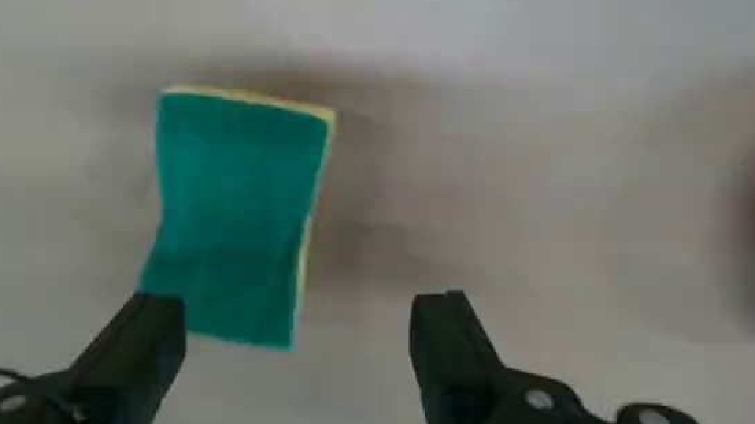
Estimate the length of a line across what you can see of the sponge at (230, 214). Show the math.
Actual size ≈ 6.2 cm
Opposite edges: (162, 201), (308, 229)
Size in pixels = sqrt((308 - 162)^2 + (229 - 201)^2) = 149 px
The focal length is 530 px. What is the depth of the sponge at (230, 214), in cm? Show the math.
Depth = focal length * actual size / size in pixels = 530 * 6.2 / 149 = 22.1 cm
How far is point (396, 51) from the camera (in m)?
0.227
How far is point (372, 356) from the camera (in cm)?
26.0
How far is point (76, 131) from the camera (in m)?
0.239
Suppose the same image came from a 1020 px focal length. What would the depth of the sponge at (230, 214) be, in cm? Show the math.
Depth = focal length * actual size / size in pixels = 1020 * 6.2 / 149 = 42.4 cm
